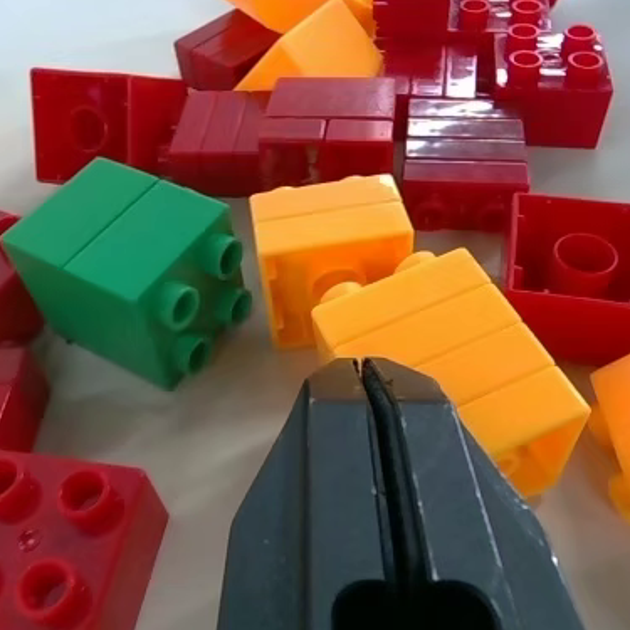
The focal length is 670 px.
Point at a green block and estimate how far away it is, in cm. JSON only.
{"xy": [128, 257], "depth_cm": 13.0}
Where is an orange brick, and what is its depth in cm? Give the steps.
Pixel: (321, 236)
Edge pixels: (261, 272), (411, 249)
Size in pixels = √((411 − 261)² + (272 − 249)²) = 152 px
True size ≈ 3.0 cm
Depth = focal length × true size ÷ size in pixels = 670 × 3.0 ÷ 152 = 13.2 cm
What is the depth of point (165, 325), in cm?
13.2
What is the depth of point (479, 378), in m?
0.109
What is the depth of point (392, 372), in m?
0.096
